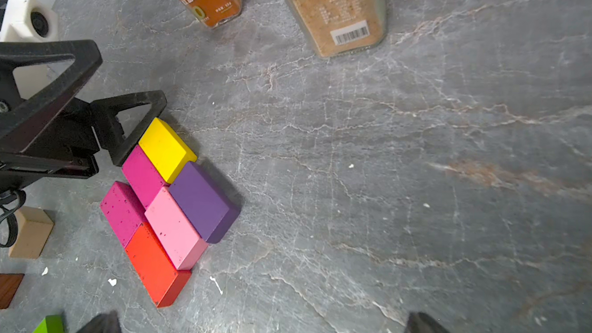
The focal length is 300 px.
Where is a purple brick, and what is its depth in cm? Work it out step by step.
Position in the image: (210, 211)
Endpoints: (186, 216), (219, 188)
Apparent span = √((219 − 186)² + (216 − 188)²) = 43 px
Real span ≈ 3.3 cm
Distance = focal length × real span ÷ apparent span = 300 × 3.3 ÷ 43 = 23.0 cm
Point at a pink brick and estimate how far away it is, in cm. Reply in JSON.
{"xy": [183, 244], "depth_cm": 22.1}
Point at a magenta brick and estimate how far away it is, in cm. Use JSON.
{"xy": [145, 179], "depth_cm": 26.4}
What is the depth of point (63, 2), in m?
0.523
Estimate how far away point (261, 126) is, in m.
0.235
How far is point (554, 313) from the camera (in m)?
0.129
